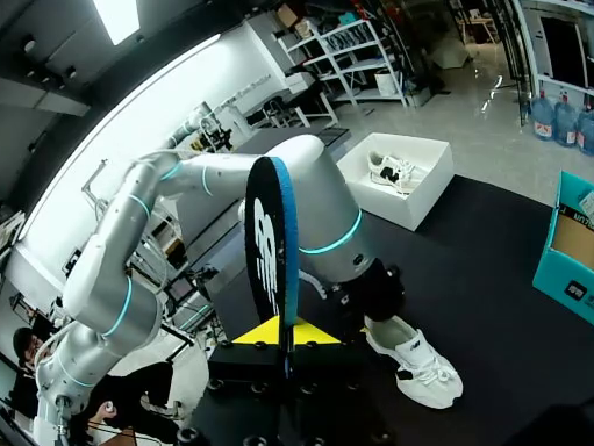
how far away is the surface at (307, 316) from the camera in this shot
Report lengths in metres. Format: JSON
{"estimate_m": 0.69}

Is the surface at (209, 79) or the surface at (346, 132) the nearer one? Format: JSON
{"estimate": "surface at (346, 132)"}

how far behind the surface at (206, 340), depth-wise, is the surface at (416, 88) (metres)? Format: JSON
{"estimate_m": 0.94}

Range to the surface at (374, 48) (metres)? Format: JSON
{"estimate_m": 3.16}

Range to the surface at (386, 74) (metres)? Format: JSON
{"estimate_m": 2.92}

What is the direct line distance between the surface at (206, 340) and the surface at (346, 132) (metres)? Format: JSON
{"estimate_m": 1.99}

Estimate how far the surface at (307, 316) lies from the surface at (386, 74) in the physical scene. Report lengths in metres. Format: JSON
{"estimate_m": 3.55}

